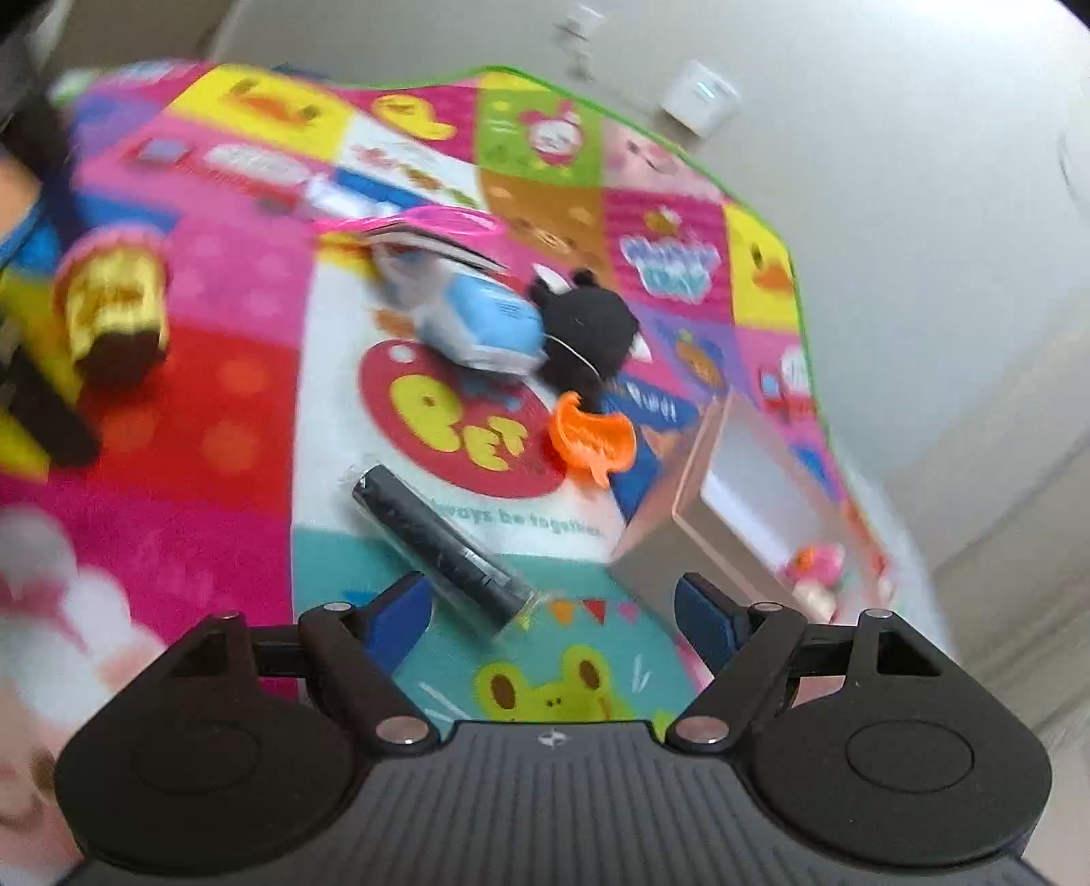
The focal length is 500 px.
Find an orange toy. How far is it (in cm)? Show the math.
Location: (599, 444)
Opposite edges: (549, 421), (633, 460)
Size in the image = √((633 − 549)² + (460 − 421)²) = 93 px
Real size ≈ 5.7 cm
Distance from the camera = focal length × real size ÷ size in the image = 500 × 5.7 ÷ 93 = 30.6 cm
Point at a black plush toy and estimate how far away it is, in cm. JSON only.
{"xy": [592, 327], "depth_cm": 33.5}
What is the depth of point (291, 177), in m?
0.32
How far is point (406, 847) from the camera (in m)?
0.04
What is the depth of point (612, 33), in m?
0.99
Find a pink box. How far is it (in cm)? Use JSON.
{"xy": [694, 518], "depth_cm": 23.0}
